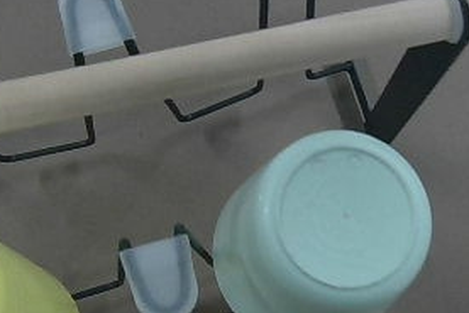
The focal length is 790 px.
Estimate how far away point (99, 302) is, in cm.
38.6
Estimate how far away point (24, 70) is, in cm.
40.4
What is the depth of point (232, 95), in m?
0.41
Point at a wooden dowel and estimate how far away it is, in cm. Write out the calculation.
Pixel: (38, 100)
Edges: (100, 63), (109, 110)
Size in the image = sqrt((109 - 100)**2 + (110 - 63)**2) = 48 px
Actual size ~ 1.3 cm
Depth = focal length * actual size / size in the image = 790 * 1.3 / 48 = 21.4 cm
